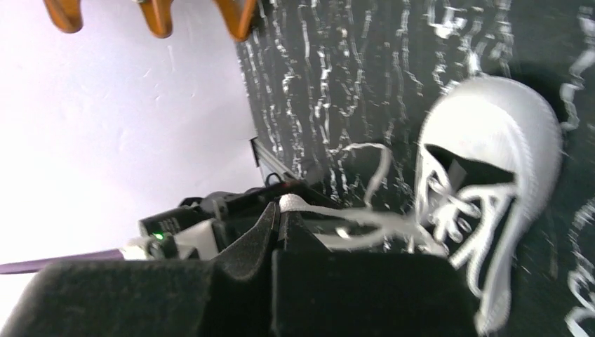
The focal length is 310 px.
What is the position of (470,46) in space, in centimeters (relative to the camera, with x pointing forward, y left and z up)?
(22.1, -12.6, 9.1)

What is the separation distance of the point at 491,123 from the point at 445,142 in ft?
0.125

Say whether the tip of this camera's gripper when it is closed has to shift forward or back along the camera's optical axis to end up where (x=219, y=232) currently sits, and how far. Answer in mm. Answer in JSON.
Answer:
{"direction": "forward", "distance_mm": 105}

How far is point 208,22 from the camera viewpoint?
701 millimetres

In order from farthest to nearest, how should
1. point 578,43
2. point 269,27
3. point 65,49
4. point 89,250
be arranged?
point 89,250
point 65,49
point 269,27
point 578,43

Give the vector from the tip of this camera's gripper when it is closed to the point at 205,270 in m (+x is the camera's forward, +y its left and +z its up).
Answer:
(-0.112, 0.004, 0.005)

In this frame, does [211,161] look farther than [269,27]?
Yes

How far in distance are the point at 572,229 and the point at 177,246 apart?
0.948 ft

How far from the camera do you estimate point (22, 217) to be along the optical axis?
2.212ft

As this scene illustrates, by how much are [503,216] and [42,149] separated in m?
0.822

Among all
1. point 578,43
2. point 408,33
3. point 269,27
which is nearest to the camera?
point 578,43

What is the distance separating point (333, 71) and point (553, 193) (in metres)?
0.266

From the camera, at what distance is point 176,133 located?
77.0cm

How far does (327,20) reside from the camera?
14.25 inches

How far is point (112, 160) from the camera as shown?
2.372 feet

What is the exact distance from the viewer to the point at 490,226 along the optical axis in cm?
20.6

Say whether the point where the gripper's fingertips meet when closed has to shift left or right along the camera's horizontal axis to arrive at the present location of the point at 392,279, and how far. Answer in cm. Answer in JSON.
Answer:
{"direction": "right", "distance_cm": 1.8}

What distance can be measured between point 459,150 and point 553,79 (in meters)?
0.066

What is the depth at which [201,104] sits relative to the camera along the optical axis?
77.2cm

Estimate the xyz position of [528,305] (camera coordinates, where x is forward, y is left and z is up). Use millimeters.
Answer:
(259, -199, -115)

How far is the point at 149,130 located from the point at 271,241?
0.745 metres

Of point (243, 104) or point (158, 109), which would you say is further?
point (243, 104)

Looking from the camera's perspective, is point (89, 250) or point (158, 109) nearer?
point (158, 109)

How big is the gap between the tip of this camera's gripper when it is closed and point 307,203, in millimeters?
140

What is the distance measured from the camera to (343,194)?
0.499 m

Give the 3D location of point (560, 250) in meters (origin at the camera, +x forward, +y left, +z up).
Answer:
(0.218, -0.191, -0.057)

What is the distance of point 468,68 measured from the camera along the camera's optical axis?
0.229 meters
